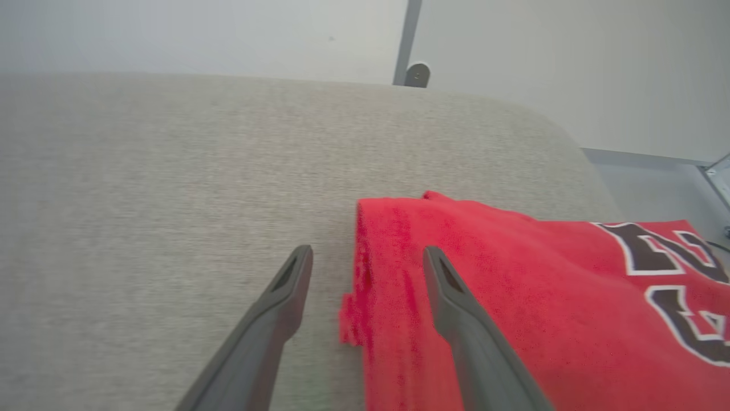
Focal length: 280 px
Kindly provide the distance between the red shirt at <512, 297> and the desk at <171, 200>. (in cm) I get 19.2 cm.
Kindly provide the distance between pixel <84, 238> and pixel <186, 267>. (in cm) I get 5.9 cm.
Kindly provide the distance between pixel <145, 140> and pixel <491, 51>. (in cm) I get 48.9 cm.
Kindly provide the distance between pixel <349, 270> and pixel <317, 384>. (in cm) I get 5.6 cm.
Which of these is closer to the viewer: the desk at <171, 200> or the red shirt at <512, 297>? The red shirt is closer.
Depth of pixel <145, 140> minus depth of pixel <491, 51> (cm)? Something like -25.8 cm.
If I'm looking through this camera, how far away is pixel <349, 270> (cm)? Looks like 15.8 cm.
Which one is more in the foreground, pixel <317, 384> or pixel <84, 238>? Pixel <317, 384>.
